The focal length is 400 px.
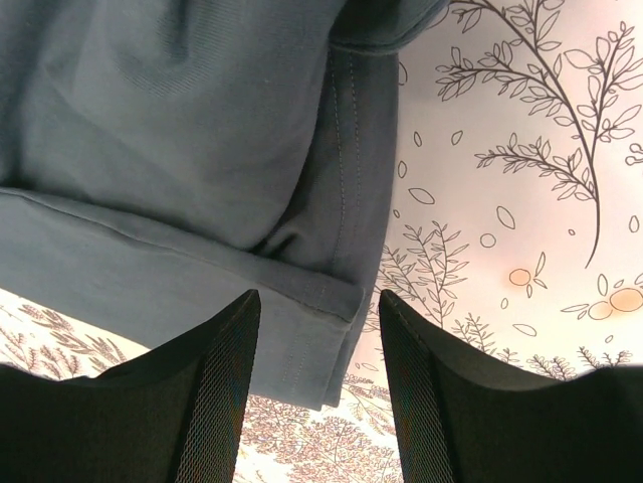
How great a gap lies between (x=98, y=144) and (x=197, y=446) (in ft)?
0.42

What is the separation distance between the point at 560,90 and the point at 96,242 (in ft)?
0.61

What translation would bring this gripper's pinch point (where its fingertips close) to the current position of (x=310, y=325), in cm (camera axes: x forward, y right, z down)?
(2.1, -0.3, 1.5)

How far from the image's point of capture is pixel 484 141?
0.431ft

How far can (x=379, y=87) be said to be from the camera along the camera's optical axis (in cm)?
12.4

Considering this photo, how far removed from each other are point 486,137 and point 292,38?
2.77 inches

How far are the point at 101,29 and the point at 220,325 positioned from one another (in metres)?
0.09

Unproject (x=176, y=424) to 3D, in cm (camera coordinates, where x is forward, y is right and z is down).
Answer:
(6.5, -2.4, 3.0)

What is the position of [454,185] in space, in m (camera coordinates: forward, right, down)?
(0.142, 0.048, -0.022)

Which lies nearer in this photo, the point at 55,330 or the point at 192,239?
the point at 192,239

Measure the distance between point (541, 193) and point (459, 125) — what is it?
39 millimetres

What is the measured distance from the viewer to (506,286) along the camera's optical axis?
161mm

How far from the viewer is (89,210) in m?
0.17

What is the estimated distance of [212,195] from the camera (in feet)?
0.48

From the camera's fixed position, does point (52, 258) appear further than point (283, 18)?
Yes

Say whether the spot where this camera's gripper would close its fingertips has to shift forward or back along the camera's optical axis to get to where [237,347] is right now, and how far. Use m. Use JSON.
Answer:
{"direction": "back", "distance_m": 0.041}

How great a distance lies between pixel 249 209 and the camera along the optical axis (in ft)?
0.49

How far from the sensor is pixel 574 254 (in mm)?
148

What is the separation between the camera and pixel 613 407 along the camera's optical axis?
33mm

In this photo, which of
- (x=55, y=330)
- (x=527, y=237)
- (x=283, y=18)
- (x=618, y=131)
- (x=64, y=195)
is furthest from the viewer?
(x=55, y=330)

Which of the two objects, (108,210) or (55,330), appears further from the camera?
(55,330)

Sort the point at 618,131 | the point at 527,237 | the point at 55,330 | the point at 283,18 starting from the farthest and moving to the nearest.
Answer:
the point at 55,330
the point at 527,237
the point at 618,131
the point at 283,18

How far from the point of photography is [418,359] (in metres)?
0.09

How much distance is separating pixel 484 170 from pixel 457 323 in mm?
73

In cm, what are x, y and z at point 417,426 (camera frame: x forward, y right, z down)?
(8.7, 2.1, 4.0)

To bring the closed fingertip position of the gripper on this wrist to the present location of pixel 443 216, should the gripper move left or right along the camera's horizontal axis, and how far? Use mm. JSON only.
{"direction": "right", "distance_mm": 47}

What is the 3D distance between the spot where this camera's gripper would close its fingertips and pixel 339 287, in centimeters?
1.7
